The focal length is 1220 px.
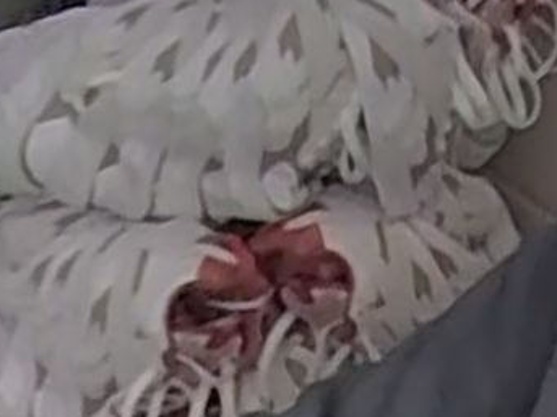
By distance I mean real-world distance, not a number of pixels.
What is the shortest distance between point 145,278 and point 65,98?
0.398ft

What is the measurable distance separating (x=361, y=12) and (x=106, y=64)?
0.149m

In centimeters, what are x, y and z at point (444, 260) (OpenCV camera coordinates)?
(10.9, 3.4, 80.4)

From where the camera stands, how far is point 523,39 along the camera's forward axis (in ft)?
2.623

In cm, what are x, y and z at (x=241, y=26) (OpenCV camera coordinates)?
(-2.1, -10.4, 70.6)

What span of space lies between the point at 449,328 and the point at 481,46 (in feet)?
1.520

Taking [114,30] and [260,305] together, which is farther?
[260,305]

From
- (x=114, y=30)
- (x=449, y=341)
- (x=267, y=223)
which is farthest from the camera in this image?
(x=267, y=223)

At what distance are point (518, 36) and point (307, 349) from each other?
24.9 cm

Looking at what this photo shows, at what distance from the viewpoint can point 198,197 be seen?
30.16 inches

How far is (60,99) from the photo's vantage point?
2.356 feet

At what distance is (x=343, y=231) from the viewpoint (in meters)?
0.767

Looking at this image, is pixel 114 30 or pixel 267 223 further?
pixel 267 223

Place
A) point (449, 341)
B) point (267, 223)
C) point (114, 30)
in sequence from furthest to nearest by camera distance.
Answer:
point (267, 223) → point (114, 30) → point (449, 341)

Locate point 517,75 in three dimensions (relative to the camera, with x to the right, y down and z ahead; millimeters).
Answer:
(157, -87, 808)

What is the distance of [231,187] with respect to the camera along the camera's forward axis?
750 millimetres

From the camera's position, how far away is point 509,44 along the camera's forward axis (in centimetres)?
79.4

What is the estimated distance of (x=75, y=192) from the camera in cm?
78.3

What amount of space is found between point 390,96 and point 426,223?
0.356ft

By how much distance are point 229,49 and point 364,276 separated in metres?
0.181

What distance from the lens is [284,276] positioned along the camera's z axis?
789 millimetres

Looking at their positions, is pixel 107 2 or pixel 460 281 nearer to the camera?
pixel 107 2

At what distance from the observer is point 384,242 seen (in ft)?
2.558
